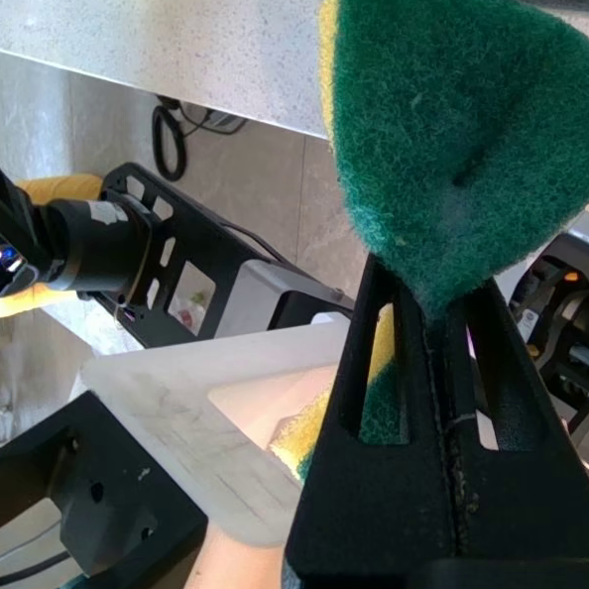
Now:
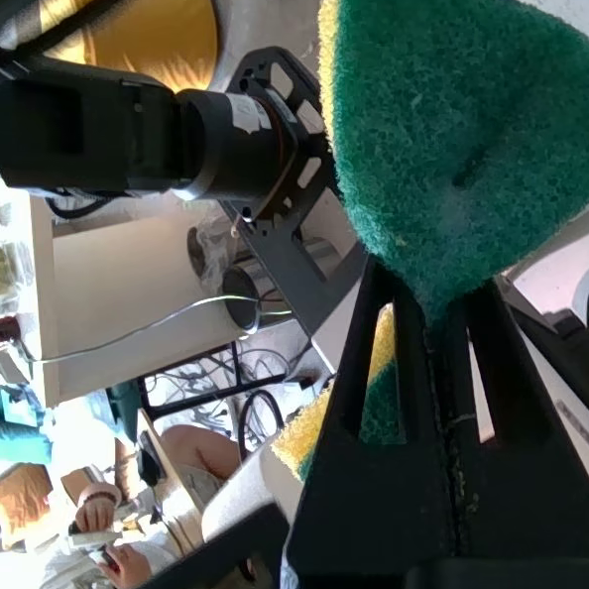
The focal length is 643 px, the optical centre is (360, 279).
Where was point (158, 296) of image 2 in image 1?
hidden
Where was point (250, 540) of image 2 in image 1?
[70, 418]
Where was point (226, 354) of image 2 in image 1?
hidden
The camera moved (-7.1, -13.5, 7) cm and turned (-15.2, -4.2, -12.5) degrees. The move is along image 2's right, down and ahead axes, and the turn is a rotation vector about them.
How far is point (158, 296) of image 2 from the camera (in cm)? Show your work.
Match in image 1: hidden, so can't triangulate
Depth ≈ 197.9 cm
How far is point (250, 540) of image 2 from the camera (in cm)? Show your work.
Match in image 1: (70, 418)
Lens distortion: small
Without the rotation = (70, 418) rotated by (15.2, 4.2, 12.5) degrees = (123, 187)
Parallax in y = 187 − 540 = -353 px
Pixels from centre = 187 − 279 = -92 px
Depth = (focal length × move down − pixels from centre × move ahead) ÷ parallax = (643 × (-13.5) − (-92) × 7) ÷ (-353) = (-8680.5 − (-644)) ÷ (-353) = -8036.5 ÷ (-353) = 22.8 cm
